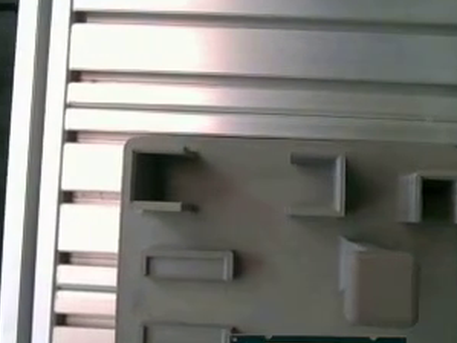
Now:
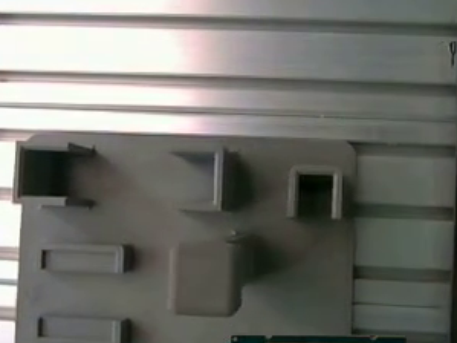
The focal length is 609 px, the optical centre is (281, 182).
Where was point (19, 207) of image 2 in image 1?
[116, 211]
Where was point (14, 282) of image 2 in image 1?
[113, 289]
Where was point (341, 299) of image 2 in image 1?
[454, 305]
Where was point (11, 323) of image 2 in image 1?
[110, 332]
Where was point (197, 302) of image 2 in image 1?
[379, 313]
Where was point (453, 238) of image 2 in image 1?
out of view
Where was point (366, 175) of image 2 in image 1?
out of view
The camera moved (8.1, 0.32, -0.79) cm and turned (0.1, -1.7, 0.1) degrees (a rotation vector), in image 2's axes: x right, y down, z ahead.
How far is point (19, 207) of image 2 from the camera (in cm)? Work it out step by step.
Same point in image 1: (116, 211)
Lens distortion: small
Without the rotation = (116, 211) rotated by (-0.1, 1.7, -0.1) degrees = (135, 212)
Shift in x = 135 - 19 = 116 px
Pixels from centre = 135 - 281 = -146 px
Depth = (focal length * move right - pixels from centre * move ahead) / shift = (609 * 8.1 - (-146) * (-0.79)) / 116 = (4932.9 - 115.34) / 116 = 4817.56 / 116 = 41.5 cm
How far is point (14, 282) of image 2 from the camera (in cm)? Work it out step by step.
Same point in image 1: (113, 289)
Lens distortion: small
Without the rotation = (113, 289) rotated by (-0.1, 1.7, -0.1) degrees = (132, 290)
Shift in x = 132 - 14 = 118 px
Pixels from centre = 132 - 281 = -149 px
Depth = (focal length * move right - pixels from centre * move ahead) / shift = (609 * 8.1 - (-149) * (-0.79)) / 118 = (4932.9 - 117.71) / 118 = 4815.19 / 118 = 40.8 cm
